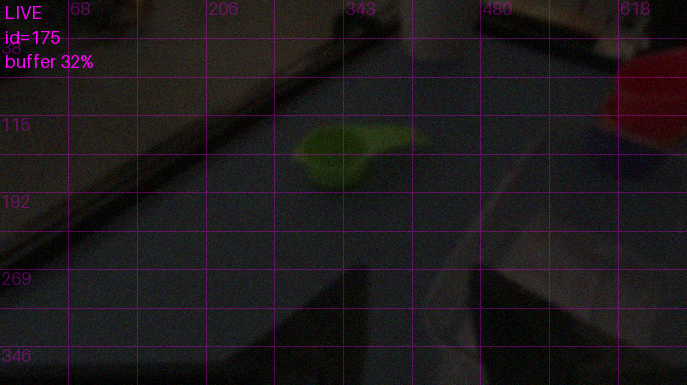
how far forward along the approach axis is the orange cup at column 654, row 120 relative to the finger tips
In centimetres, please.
25.7 centimetres
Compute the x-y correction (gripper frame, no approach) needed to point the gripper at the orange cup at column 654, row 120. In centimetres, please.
Right 22.4 centimetres / up 1.3 centimetres
